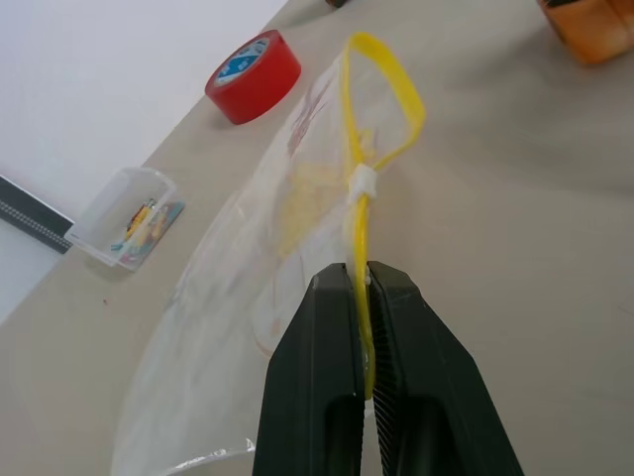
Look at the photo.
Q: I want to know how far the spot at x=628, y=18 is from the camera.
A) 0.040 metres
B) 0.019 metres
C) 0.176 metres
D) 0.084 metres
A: C)
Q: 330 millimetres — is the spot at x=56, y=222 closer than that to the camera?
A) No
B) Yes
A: A)
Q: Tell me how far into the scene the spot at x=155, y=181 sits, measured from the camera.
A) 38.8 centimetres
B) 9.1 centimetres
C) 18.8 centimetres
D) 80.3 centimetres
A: A)
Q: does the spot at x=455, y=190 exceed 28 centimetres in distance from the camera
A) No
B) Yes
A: A)
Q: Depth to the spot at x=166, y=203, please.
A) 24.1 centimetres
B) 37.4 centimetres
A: B)
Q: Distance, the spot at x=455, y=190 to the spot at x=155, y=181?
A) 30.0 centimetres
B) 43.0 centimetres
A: A)
